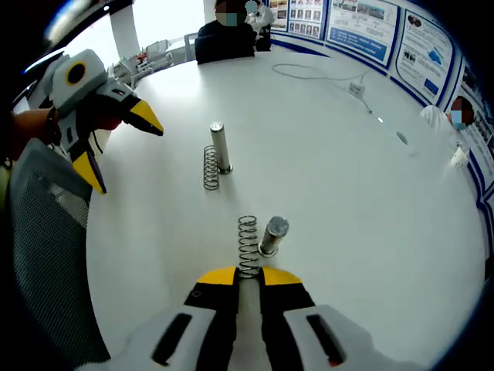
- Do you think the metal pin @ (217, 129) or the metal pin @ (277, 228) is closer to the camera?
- the metal pin @ (277, 228)
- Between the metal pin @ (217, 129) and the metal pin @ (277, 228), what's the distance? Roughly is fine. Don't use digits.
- nine centimetres
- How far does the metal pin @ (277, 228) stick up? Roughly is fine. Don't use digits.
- six centimetres
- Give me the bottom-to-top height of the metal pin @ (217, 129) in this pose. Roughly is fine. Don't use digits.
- six centimetres
